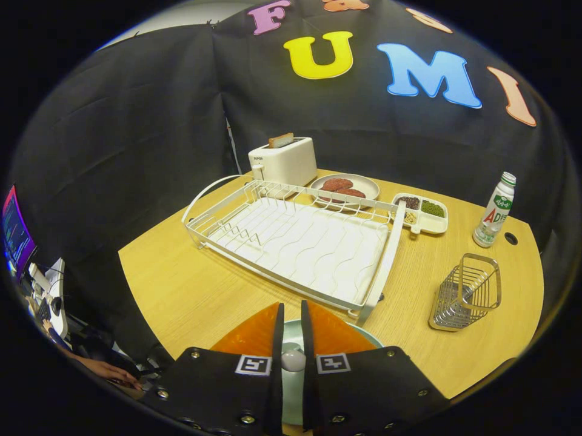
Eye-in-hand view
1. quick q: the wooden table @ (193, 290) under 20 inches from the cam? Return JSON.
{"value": true}
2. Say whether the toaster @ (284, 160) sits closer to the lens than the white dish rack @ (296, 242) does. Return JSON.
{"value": false}
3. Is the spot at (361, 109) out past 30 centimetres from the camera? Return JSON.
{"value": true}
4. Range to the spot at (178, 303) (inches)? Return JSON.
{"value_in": 11.3}
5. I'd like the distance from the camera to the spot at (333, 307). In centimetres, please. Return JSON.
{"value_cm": 26.3}
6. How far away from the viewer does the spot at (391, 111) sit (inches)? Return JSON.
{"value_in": 20.6}
